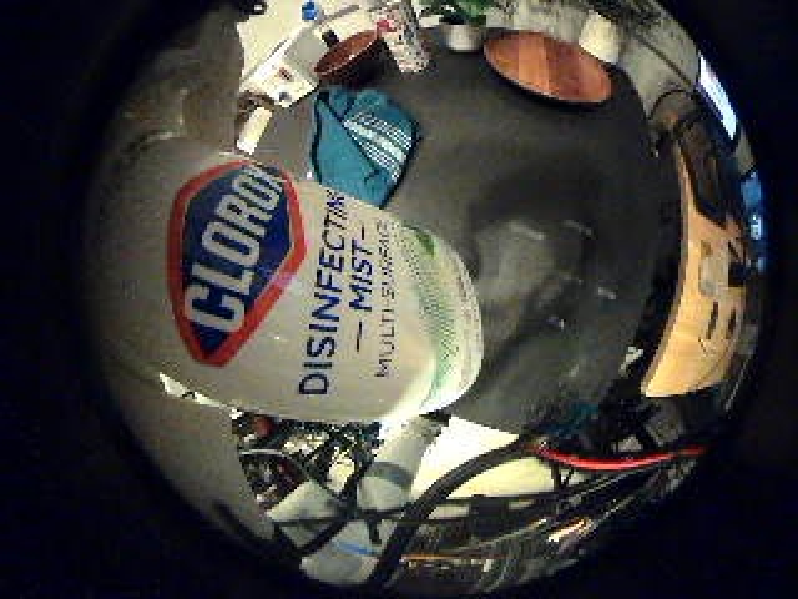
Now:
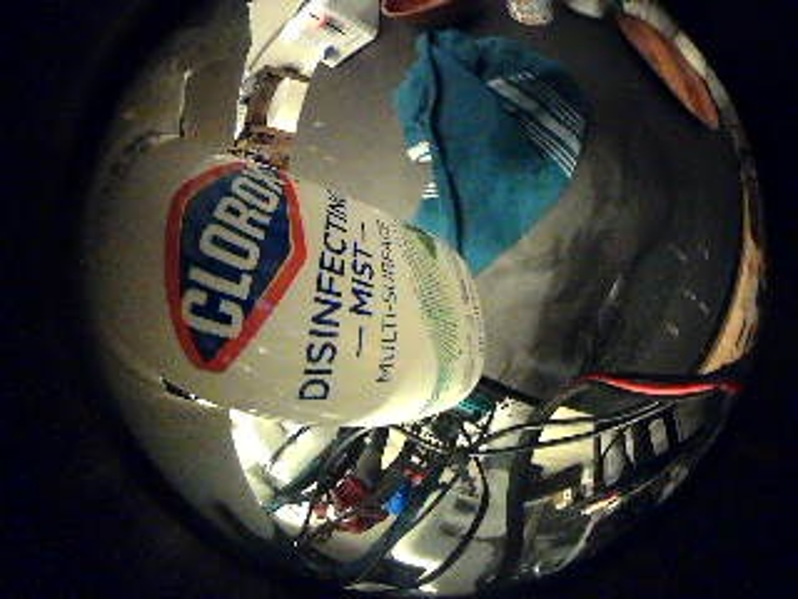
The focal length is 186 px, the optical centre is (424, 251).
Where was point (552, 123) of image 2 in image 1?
[385, 143]
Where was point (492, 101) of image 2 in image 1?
[345, 134]
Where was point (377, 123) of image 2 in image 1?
[297, 154]
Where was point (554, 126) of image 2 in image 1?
[387, 145]
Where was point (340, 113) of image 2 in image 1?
[279, 145]
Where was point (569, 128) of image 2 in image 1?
[398, 144]
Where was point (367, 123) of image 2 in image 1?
[292, 154]
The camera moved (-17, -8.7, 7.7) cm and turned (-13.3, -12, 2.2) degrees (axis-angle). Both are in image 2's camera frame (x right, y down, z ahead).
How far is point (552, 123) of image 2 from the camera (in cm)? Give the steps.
In image 1: (385, 143)
Lens distortion: too large to triangulate
Depth ≈ 16.4 cm
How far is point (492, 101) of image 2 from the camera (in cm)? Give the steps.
In image 1: (345, 134)
Lens distortion: too large to triangulate
Depth ≈ 17.1 cm
